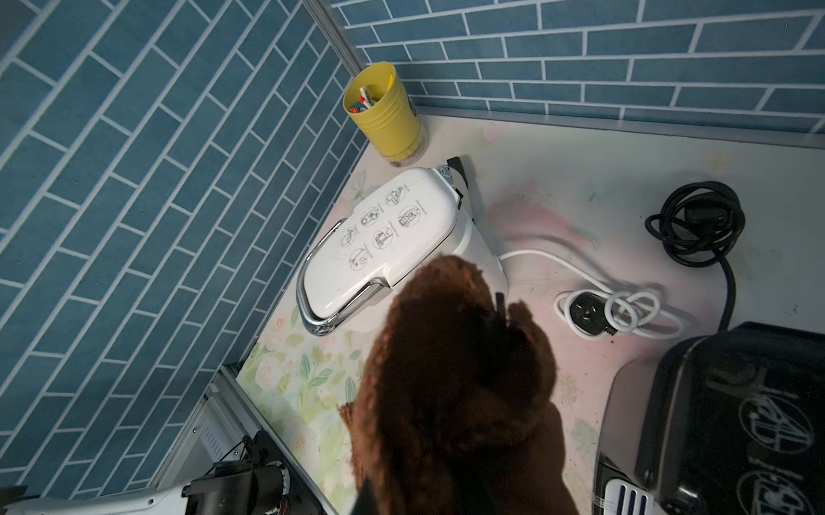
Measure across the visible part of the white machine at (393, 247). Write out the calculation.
Actual size ≈ 20.5 cm
Edges: (298, 272), (476, 227)
Apparent size = √((476 − 298)² + (272 − 227)²) = 184 px
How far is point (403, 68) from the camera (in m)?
0.66
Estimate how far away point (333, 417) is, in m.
0.51
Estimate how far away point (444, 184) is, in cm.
29.7
